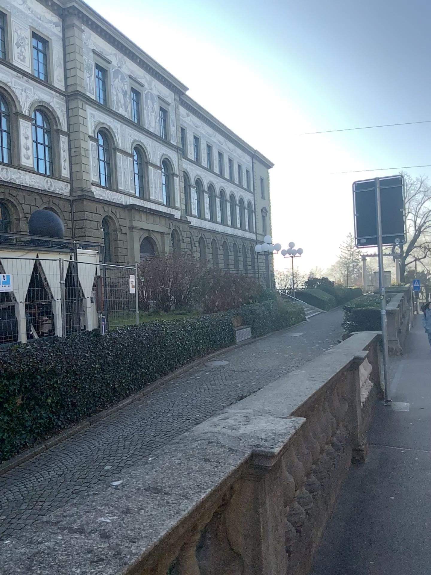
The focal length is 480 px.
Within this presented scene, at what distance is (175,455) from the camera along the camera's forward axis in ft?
5.38

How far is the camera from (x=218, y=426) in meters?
2.00

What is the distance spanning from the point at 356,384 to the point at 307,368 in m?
1.49

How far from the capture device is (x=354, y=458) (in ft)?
15.3

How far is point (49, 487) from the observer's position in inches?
56.5

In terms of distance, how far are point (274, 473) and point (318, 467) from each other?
1752mm

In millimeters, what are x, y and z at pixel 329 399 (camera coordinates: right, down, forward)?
(981, 1008, 4047)

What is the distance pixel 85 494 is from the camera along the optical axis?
4.32 feet

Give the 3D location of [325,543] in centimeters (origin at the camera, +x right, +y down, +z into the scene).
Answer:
(72, 171, 311)

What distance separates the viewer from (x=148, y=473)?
1.47 m

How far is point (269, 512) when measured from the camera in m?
2.00

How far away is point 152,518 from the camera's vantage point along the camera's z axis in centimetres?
119

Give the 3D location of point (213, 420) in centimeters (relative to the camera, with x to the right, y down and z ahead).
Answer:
(-1, 61, 210)

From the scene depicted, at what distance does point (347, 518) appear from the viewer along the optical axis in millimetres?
3445
